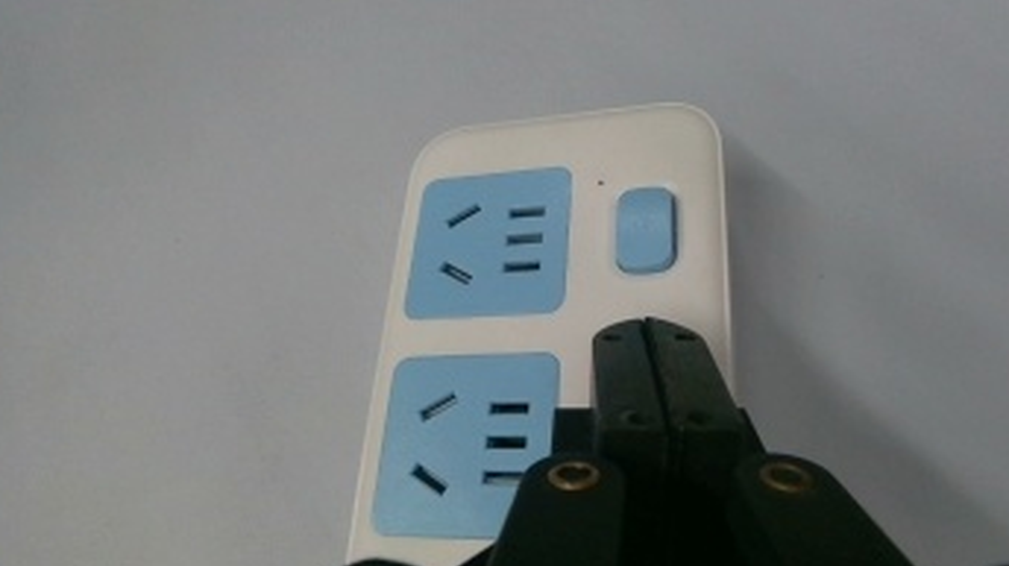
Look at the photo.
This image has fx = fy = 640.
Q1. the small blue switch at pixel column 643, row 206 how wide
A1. 1.1 centimeters

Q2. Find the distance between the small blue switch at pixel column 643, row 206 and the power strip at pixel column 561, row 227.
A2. 1.7 centimeters

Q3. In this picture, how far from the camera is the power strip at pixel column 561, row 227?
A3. 13.0 centimeters

